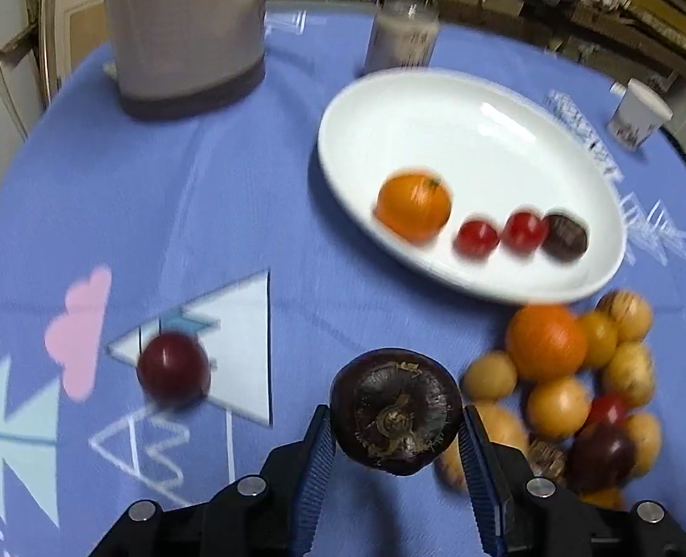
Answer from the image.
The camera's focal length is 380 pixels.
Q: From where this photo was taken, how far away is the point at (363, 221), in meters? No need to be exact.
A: Roughly 0.22m.
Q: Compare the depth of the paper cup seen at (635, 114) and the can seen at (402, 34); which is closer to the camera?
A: The can.
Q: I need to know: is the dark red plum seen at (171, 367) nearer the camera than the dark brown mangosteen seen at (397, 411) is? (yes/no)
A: No.
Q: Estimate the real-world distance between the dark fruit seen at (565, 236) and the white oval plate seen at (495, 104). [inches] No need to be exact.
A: Roughly 7in.
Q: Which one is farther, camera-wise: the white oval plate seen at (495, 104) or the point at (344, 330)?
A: The white oval plate seen at (495, 104).
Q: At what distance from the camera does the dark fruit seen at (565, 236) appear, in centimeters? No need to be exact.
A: Roughly 24cm.
